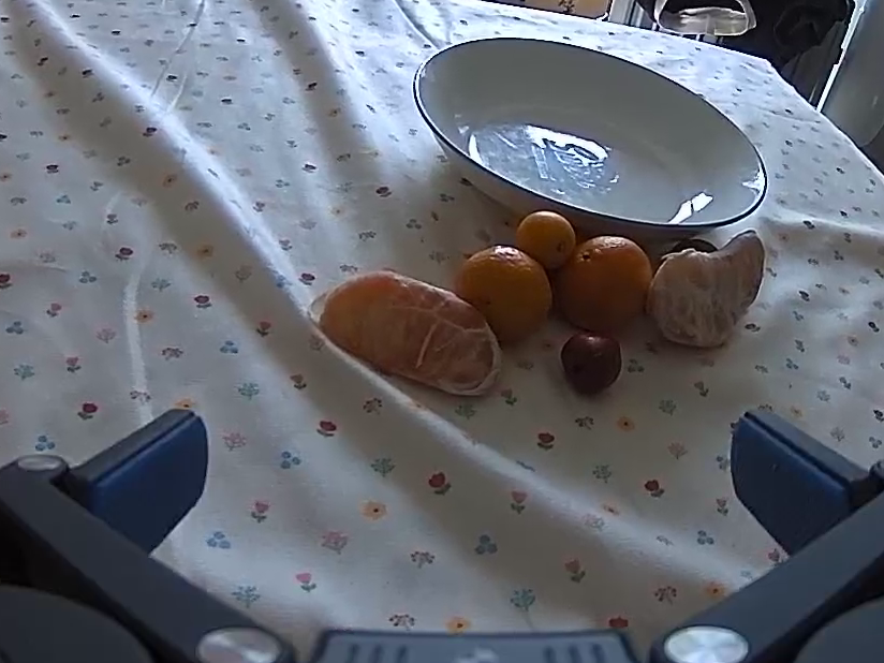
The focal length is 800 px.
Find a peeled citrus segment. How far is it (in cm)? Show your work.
Position in the image: (407, 326)
Opposite edges: (324, 300), (500, 360)
Span in the image = √((500 - 324)² + (360 - 300)²) = 186 px
Actual span ≈ 7.4 cm
Distance from the camera = focal length × actual span / span in the image = 800 × 7.4 / 186 = 31.8 cm
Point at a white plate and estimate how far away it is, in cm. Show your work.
Position in the image: (586, 133)
Opposite edges: (415, 94), (765, 186)
Span in the image = √((765 - 415)² + (186 - 94)²) = 362 px
Actual span ≈ 20.3 cm
Distance from the camera = focal length × actual span / span in the image = 800 × 20.3 / 362 = 44.9 cm
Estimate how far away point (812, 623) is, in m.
0.063
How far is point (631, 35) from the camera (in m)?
0.687
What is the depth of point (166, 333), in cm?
29.6
